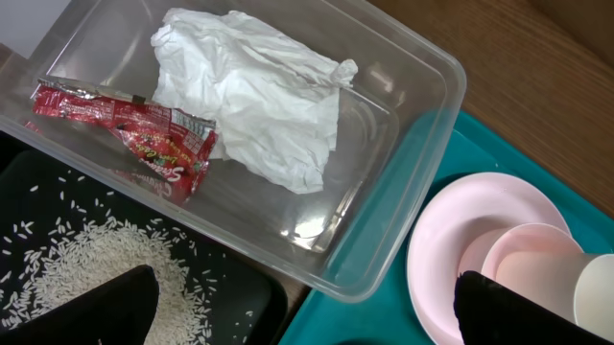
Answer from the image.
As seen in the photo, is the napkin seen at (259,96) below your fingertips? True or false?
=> false
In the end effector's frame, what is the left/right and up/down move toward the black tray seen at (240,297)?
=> 6.0 cm left / 14.9 cm down
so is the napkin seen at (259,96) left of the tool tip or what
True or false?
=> true
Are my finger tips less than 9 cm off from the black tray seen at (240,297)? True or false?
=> false
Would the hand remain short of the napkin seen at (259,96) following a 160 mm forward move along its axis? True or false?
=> true
